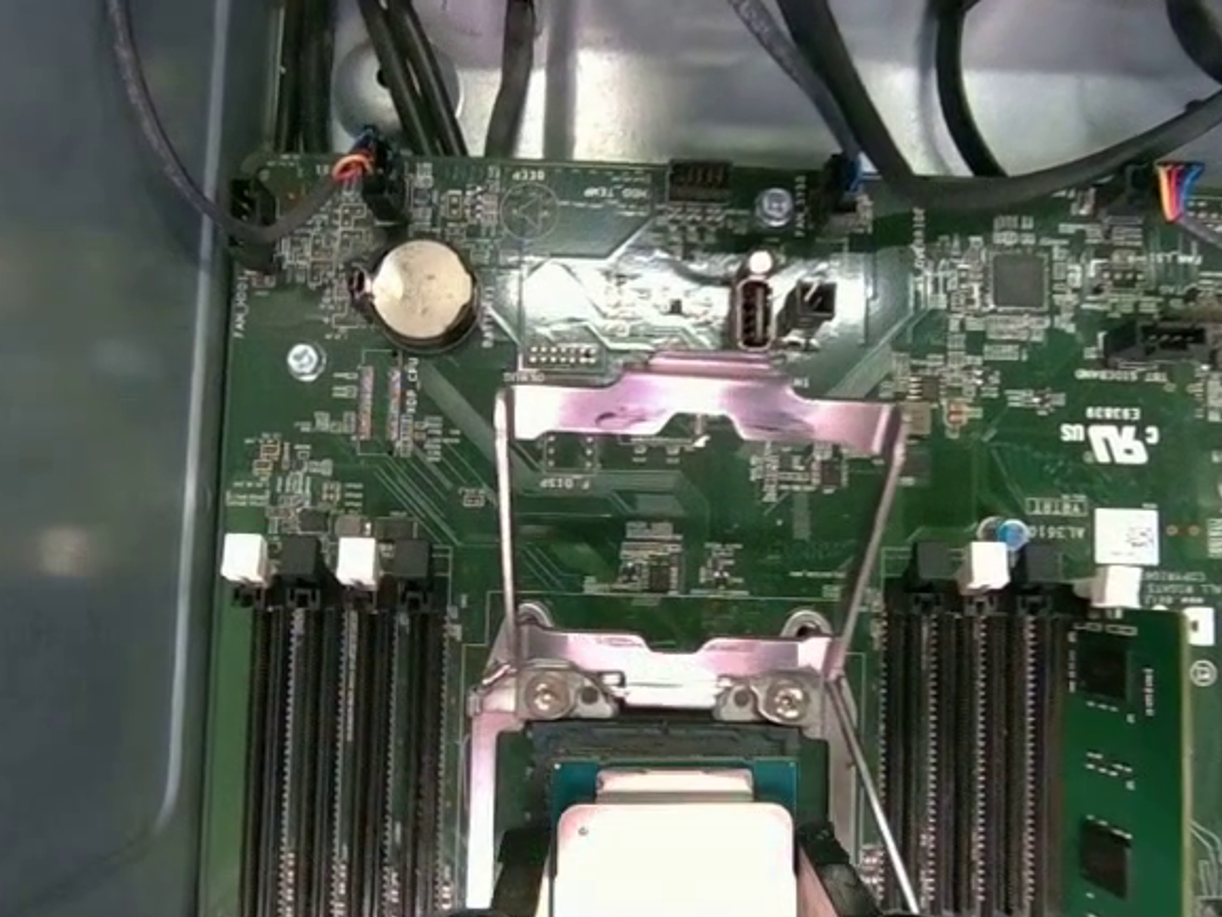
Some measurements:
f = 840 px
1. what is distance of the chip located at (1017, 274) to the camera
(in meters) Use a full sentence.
The chip located at (1017, 274) sits 0.174 m from the camera.
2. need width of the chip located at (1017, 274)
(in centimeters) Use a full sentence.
The chip located at (1017, 274) is roughly 1.1 cm across.
